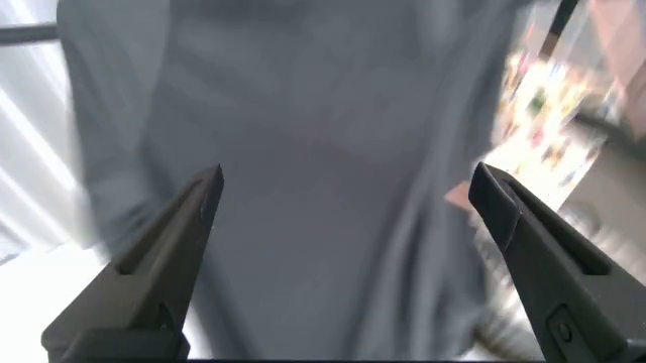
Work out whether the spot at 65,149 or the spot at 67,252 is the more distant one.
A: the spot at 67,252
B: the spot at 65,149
A
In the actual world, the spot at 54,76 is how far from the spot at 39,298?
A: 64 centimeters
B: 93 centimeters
B
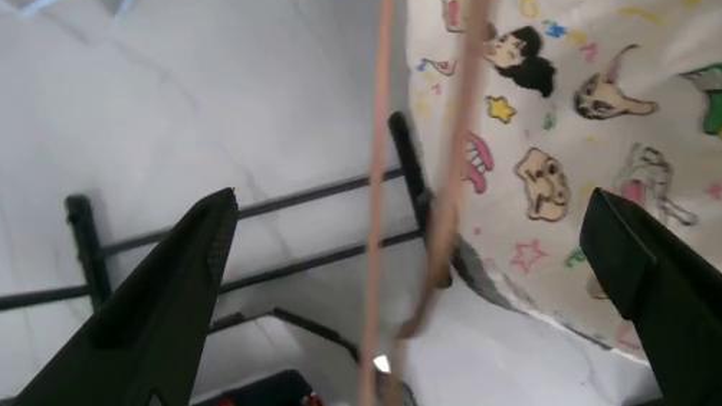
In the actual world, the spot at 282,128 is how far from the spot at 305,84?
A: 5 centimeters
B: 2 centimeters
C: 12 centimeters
C
